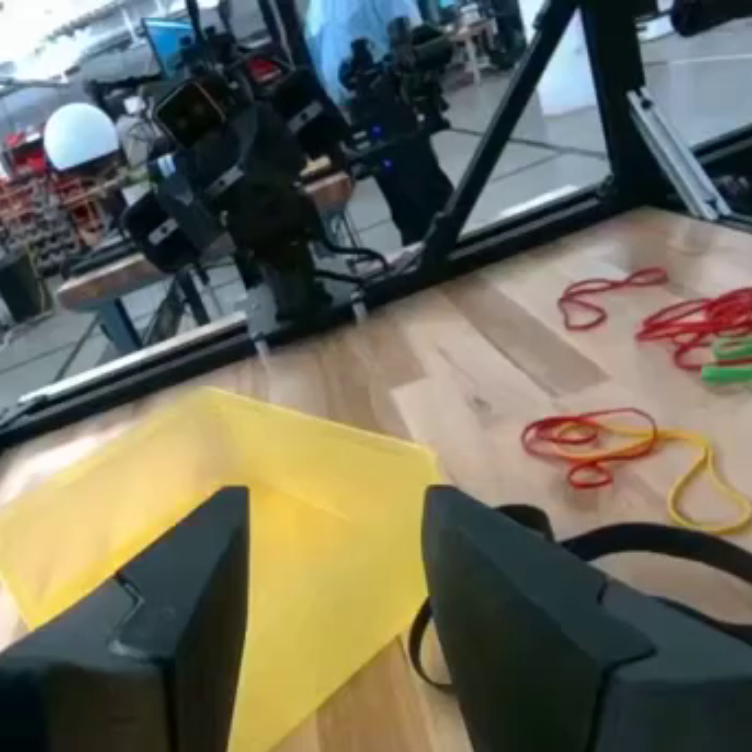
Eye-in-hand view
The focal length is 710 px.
In 3D, how far are the fingertips from the shallow translucent yellow plastic bin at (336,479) in centimeters? No need to be exact. Format: JSON
=> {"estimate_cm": 30}
